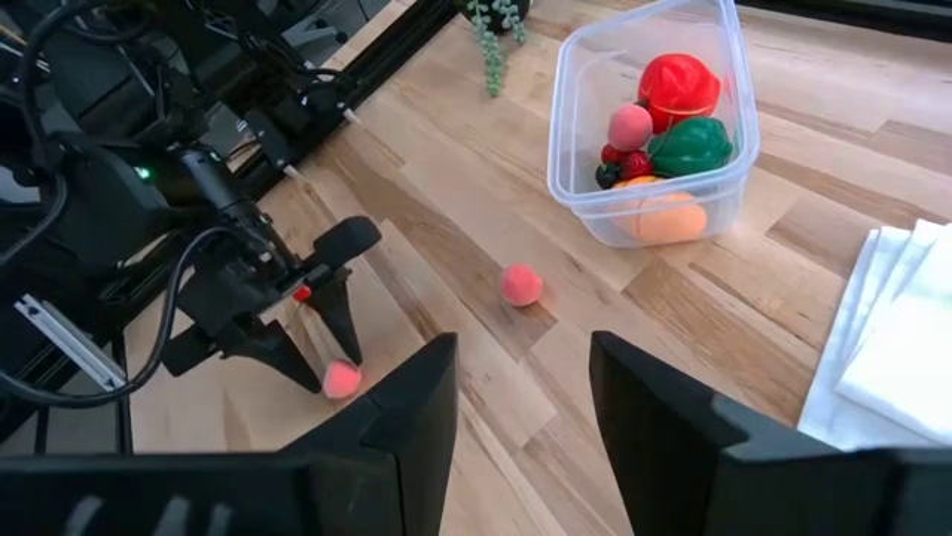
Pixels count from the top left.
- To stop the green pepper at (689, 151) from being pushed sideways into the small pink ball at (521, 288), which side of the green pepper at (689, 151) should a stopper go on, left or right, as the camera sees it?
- Left.
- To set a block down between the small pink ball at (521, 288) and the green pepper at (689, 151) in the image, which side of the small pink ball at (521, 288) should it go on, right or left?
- Right.
